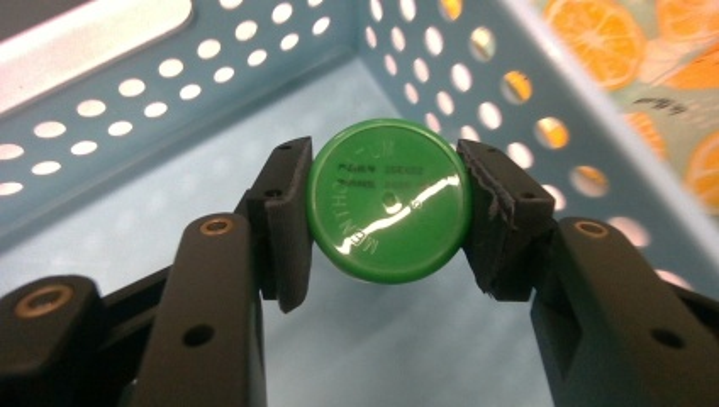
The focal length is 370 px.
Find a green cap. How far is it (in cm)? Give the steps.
Location: (387, 192)
Edge pixels: (389, 119), (389, 282)
Size in the image = 282 - 119 = 163 px
True size ≈ 3.6 cm
Depth = focal length × true size / size in the image = 370 × 3.6 / 163 = 8.2 cm
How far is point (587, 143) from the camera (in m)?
0.086
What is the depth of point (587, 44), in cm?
17.4
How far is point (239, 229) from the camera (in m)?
0.072
